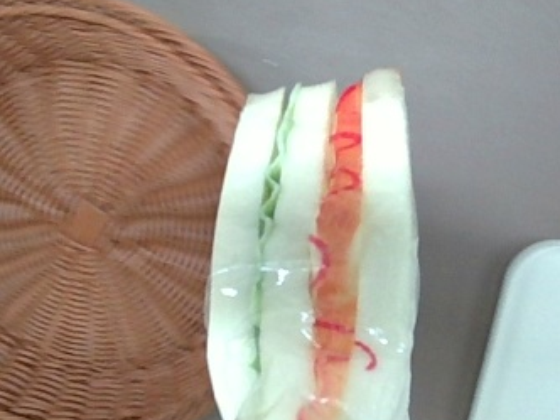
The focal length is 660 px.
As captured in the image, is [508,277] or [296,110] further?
[508,277]

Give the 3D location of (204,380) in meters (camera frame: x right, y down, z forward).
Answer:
(-0.050, 0.115, 0.441)

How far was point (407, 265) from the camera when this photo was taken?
14.2 cm

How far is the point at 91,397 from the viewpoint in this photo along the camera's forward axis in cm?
47.2

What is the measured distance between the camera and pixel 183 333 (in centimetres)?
47.1

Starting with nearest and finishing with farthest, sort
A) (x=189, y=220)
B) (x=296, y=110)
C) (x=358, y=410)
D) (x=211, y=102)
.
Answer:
(x=358, y=410) < (x=296, y=110) < (x=211, y=102) < (x=189, y=220)

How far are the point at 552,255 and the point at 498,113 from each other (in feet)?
0.342

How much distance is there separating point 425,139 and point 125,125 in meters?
0.201

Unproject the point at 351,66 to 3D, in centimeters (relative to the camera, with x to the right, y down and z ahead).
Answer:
(4.9, -9.5, 44.0)

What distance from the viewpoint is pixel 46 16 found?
1.360 ft

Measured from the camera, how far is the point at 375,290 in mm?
139

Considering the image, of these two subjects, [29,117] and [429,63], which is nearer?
[429,63]

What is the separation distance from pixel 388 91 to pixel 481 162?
0.282 metres

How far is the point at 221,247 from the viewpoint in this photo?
152 mm

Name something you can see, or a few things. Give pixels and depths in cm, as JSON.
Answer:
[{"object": "basket", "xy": [46, 211], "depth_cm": 47.4}, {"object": "sandwich", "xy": [316, 304], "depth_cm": 13.9}]

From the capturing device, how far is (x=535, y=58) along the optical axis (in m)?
0.421

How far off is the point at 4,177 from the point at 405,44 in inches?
11.36

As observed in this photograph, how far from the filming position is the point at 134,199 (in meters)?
0.462
